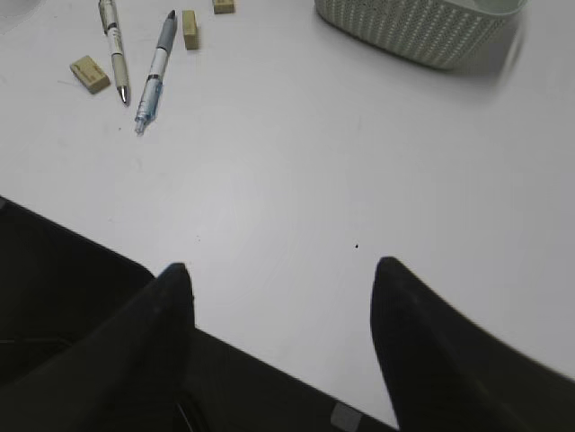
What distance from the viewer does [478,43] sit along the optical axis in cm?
40.8

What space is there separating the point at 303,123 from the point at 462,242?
0.588 feet

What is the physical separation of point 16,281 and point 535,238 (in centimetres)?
108.1

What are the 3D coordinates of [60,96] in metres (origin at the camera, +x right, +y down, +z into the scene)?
(-0.213, -0.095, 0.414)

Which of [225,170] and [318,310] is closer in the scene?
[318,310]

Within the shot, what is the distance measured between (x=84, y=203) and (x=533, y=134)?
42.2cm

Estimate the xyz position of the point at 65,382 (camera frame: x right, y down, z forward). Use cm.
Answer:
(-3.4, 2.8, 6.7)

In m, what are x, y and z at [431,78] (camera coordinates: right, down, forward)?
(0.146, -0.123, 0.456)

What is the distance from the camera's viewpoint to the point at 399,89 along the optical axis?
0.447m

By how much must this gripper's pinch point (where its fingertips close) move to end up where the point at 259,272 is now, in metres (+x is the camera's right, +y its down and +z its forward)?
(-0.024, 0.034, 0.240)

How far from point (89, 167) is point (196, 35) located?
0.537 ft

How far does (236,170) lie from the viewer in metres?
0.397

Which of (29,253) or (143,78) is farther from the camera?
(29,253)

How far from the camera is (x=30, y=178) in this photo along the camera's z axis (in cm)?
38.1

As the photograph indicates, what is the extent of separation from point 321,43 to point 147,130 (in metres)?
0.200

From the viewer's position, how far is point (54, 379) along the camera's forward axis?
68 mm

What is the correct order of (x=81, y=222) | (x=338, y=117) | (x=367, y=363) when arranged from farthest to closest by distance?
(x=338, y=117) → (x=81, y=222) → (x=367, y=363)

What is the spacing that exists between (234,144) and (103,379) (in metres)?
0.349

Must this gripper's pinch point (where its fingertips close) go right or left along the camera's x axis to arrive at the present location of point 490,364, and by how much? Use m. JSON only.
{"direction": "right", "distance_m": 0.034}

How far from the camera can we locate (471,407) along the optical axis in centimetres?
6.6

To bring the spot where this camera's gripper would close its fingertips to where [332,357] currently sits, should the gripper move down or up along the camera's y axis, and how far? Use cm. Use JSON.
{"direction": "down", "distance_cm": 9.5}

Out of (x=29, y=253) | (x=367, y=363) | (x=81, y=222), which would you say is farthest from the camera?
(x=29, y=253)

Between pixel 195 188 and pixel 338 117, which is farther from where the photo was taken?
pixel 338 117

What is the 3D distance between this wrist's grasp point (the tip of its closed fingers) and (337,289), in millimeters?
246

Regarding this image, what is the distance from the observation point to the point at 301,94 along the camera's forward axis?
17.17 inches

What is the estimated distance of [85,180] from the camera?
1.257 ft

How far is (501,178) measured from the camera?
0.413 meters
